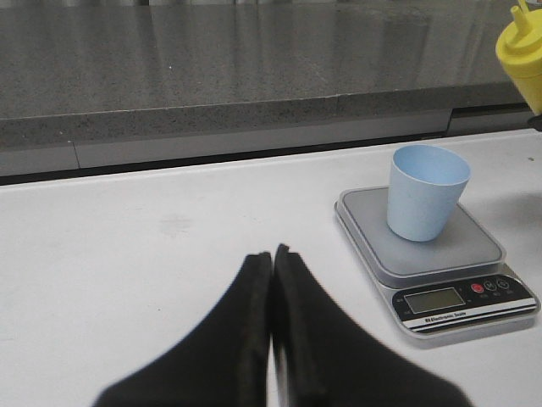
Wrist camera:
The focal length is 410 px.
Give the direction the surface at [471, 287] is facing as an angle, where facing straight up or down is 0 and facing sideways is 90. 1 degree.
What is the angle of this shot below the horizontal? 37 degrees.
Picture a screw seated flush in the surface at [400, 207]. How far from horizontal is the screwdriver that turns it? 9 degrees.
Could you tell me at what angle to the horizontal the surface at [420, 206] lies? 80 degrees.
